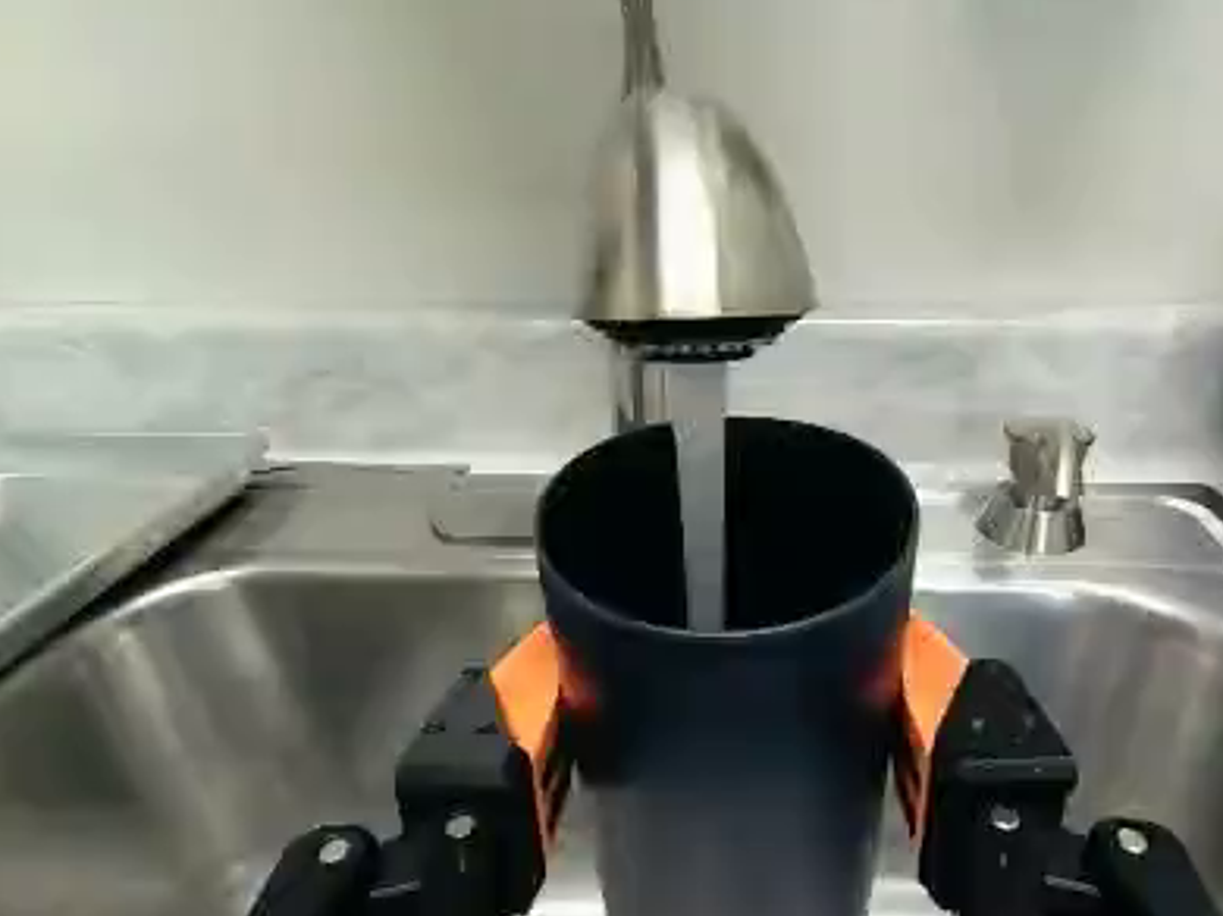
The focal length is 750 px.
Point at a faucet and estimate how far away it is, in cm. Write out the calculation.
Position in the image: (1033, 516)
Edges: (1029, 553), (1042, 419)
Size in pixels = √((1042 - 1029)² + (553 - 419)²) = 135 px
Real size ≈ 6.7 cm
Depth = focal length × real size / size in pixels = 750 × 6.7 / 135 = 37.2 cm
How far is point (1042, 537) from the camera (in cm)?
37.3
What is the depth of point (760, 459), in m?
0.160
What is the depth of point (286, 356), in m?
0.466
